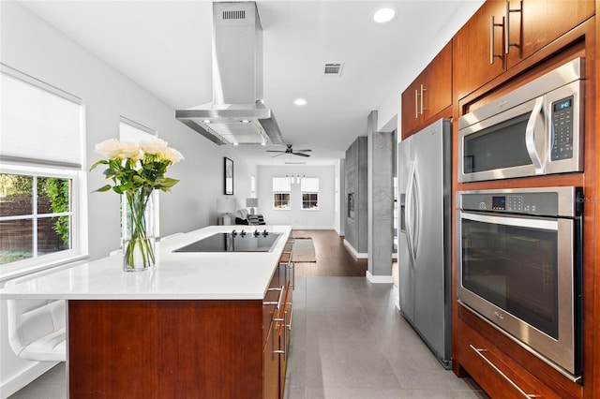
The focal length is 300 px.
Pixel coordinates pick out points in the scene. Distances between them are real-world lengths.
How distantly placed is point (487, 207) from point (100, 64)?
135 inches

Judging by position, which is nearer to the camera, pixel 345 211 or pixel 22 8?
pixel 22 8

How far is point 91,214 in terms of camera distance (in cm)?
274

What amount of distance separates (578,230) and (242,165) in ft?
28.4

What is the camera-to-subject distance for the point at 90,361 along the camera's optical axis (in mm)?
1171

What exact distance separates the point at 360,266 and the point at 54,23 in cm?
524

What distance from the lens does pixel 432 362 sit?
2.36 m

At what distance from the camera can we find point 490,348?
1.70 m

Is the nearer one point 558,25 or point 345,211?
point 558,25

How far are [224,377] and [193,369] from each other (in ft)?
0.41

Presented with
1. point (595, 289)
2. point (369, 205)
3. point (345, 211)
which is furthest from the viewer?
point (345, 211)

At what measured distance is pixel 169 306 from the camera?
45.9 inches

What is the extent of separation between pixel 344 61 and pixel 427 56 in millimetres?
725

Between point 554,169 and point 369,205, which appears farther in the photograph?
point 369,205

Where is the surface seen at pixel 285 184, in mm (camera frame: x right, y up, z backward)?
(-581, 618, -12047)

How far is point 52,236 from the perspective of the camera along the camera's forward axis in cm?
244

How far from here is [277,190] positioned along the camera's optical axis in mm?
12086

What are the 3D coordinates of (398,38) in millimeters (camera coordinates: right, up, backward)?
(807, 1312, -2461)

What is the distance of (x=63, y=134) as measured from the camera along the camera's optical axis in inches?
97.8

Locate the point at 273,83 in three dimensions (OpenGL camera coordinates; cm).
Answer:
(-30, 131, -341)

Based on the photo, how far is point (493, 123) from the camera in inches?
64.1

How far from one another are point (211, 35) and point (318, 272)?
3.94 meters

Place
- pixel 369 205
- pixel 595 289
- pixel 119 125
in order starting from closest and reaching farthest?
pixel 595 289, pixel 119 125, pixel 369 205
